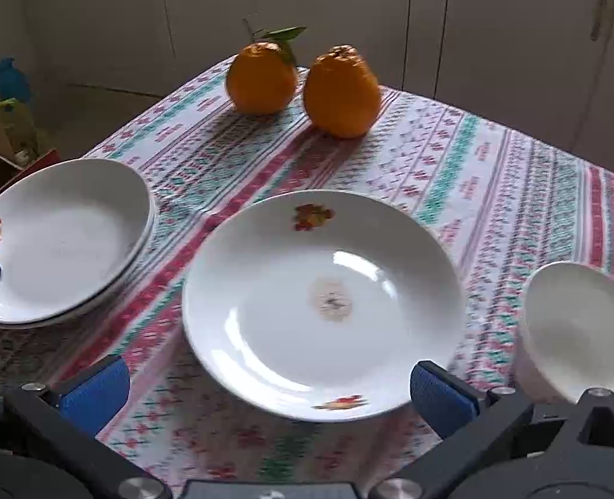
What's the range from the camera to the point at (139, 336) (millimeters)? Depth: 282 mm.
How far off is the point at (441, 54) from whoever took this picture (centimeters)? The camera is 93.4 cm from the point at (441, 54).
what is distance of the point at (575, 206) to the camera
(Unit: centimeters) 37.9 cm, roughly.
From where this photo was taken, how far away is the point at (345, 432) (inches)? It's about 9.5 in away.
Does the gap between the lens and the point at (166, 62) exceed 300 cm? nope
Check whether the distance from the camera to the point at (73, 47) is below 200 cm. yep
